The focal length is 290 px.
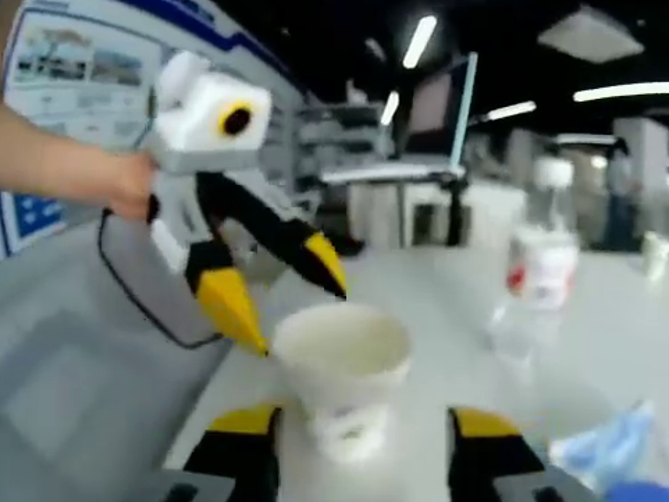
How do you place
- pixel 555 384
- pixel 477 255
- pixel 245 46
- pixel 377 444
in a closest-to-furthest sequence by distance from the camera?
pixel 377 444 < pixel 555 384 < pixel 477 255 < pixel 245 46

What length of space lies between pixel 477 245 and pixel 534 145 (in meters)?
3.227

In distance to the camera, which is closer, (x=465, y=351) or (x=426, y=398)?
(x=426, y=398)

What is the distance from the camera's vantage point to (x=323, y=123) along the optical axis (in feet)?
14.513

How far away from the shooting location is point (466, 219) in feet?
5.803

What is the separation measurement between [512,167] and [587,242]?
177.7cm

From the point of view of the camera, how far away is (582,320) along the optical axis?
256 mm

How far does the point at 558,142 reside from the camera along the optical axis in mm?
3319

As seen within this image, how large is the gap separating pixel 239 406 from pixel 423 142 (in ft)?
2.150

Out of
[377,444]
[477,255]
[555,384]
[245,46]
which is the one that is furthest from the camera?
[245,46]

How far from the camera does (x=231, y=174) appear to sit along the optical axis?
20.4 centimetres

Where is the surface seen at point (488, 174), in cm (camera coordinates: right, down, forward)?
(244.9, -129.3, 419.3)

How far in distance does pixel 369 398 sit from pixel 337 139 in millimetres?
4702

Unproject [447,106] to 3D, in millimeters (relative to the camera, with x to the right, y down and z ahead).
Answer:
(223, -304, 525)

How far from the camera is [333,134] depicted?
14.632 feet

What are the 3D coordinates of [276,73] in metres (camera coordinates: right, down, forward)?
(-0.831, -2.426, 3.434)

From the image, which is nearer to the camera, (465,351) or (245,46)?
(465,351)

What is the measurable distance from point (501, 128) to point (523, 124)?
38.9 centimetres

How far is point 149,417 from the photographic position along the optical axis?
0.562 ft

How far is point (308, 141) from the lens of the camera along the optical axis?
4497 millimetres

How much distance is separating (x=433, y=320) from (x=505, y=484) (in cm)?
26.1

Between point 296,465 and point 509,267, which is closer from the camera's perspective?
point 296,465

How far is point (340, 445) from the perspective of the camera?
0.140 meters
